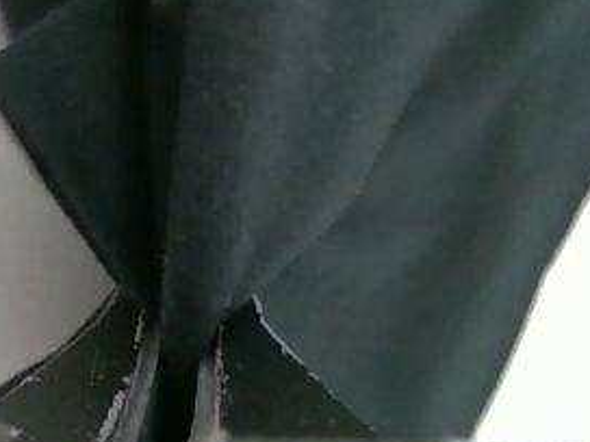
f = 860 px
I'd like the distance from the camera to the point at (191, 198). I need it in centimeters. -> Around 14.9 cm
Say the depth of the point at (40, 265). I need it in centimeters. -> Around 20.8 cm
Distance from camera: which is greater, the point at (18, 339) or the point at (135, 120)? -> The point at (18, 339)
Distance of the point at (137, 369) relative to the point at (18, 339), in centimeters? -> Around 13.2 cm
